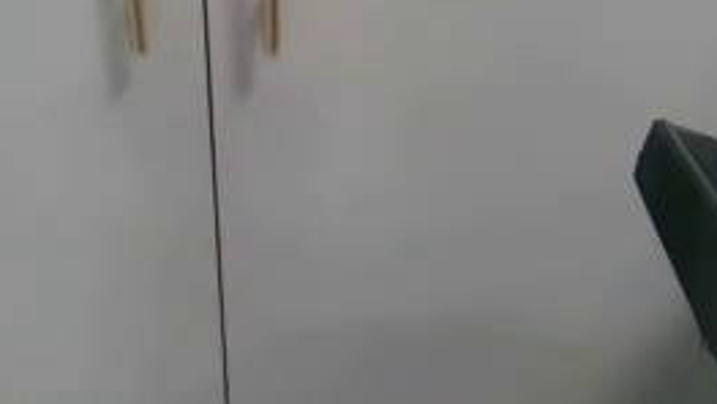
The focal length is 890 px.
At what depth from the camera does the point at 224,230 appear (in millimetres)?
647

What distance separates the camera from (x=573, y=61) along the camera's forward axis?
0.584 m

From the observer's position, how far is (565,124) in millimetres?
615

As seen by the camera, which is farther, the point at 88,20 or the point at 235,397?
the point at 235,397

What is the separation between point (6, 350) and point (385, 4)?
1.391ft

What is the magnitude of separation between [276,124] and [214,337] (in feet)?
0.711

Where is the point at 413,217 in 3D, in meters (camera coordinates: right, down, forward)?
(0.036, 0.011, 0.656)

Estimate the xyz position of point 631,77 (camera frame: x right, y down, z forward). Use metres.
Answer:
(0.172, -0.080, 0.597)

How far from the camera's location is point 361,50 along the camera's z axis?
562 millimetres

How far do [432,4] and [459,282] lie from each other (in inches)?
9.48

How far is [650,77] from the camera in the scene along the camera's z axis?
598mm

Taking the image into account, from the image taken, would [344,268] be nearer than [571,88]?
No

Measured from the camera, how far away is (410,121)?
60.0 centimetres

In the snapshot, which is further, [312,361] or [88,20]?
[312,361]

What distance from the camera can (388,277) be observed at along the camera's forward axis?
69.3 cm

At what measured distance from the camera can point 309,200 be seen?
2.084 ft

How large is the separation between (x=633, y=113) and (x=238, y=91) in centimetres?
26.3

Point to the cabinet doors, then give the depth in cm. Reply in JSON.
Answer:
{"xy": [197, 47], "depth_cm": 54.8}
